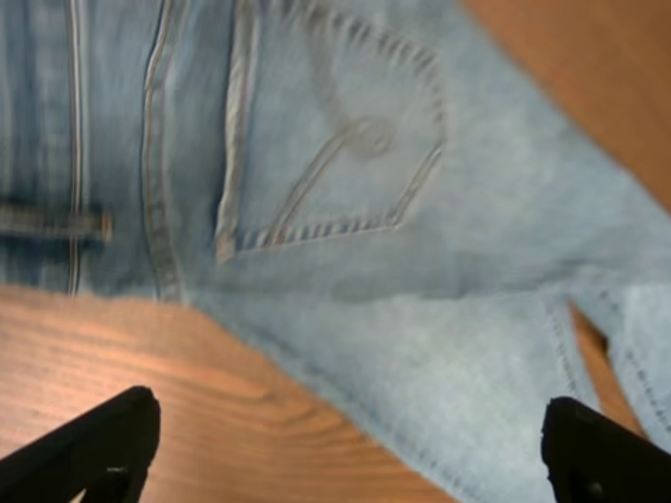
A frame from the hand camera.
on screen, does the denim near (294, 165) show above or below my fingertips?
The denim near (294, 165) appears above the fingertips in the frame.
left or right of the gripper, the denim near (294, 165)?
Left, I think.
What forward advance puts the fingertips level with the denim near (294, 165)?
It's 20.7 cm.
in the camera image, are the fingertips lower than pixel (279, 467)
No.
